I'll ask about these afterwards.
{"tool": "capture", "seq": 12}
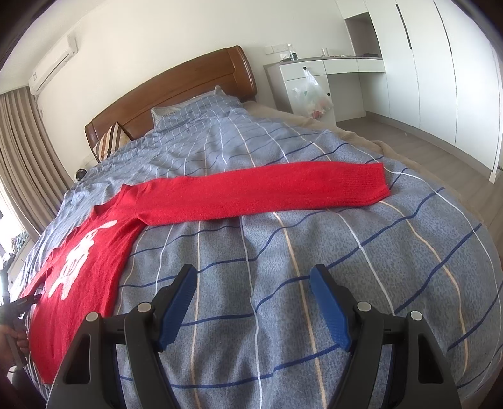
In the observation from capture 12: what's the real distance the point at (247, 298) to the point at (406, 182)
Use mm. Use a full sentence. The actual distance between the point at (247, 298) and the point at (406, 182) is close to 180 millimeters.
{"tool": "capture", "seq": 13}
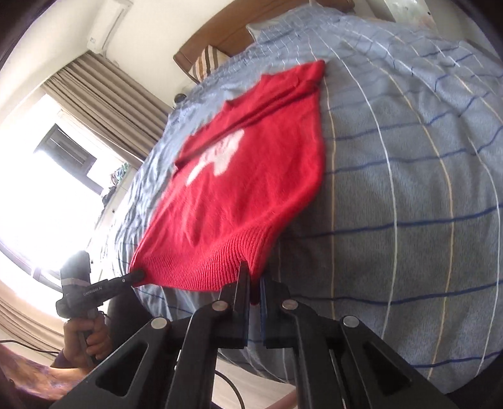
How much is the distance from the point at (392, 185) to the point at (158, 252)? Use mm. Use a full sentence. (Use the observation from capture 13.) The actual distance between the point at (392, 185) and the point at (158, 252) is close to 293 millimeters.
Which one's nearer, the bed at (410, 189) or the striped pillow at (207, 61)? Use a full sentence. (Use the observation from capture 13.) Of the bed at (410, 189) and the striped pillow at (207, 61), the one in front from the camera's view is the bed.
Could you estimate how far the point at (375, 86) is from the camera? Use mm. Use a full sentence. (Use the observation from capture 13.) The point at (375, 86) has a depth from the camera of 174 millimeters.
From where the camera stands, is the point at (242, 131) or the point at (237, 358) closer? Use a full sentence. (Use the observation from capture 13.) When the point at (242, 131) and the point at (237, 358) are compared by distance to the camera, the closer is the point at (237, 358).
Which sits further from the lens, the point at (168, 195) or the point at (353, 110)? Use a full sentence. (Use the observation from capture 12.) Of the pair the point at (353, 110) and the point at (168, 195), the one farther out is the point at (353, 110).
